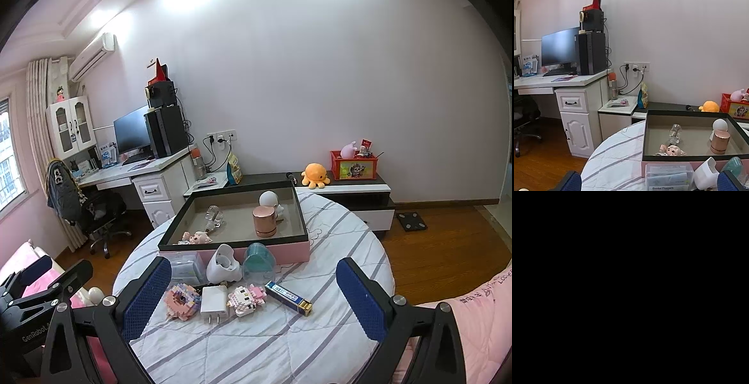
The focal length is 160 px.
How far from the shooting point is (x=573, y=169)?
1.28m

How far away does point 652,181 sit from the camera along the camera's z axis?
0.26 m

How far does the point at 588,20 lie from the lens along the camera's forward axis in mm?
1296

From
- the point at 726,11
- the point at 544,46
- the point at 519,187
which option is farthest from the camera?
the point at 544,46

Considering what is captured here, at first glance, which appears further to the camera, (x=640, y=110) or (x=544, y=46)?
(x=544, y=46)

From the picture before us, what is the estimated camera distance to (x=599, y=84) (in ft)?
4.65

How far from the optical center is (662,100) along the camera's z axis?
5.286 ft

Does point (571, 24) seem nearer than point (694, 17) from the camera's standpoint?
No

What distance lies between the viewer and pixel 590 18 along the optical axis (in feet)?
4.23

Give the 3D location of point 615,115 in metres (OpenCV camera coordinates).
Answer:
(-0.135, 0.162, 1.363)

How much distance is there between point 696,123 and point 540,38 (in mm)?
2099

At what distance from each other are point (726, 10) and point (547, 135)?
238.9 cm

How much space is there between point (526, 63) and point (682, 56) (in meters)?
1.97

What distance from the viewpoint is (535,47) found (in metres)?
1.87

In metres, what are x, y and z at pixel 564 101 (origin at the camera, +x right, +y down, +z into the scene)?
(-0.546, 0.033, 1.263)

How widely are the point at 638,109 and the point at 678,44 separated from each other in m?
0.70

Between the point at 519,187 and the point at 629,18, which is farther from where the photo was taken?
the point at 629,18

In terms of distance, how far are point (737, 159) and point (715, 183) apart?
6.6cm

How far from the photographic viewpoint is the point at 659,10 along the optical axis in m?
1.38

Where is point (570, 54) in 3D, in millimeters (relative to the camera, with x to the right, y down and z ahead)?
(-615, -429, 1563)

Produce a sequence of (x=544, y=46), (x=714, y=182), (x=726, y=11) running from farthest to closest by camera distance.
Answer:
(x=544, y=46) → (x=726, y=11) → (x=714, y=182)

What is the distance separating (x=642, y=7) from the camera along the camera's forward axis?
1.41 metres

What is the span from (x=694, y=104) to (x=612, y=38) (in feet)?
3.43
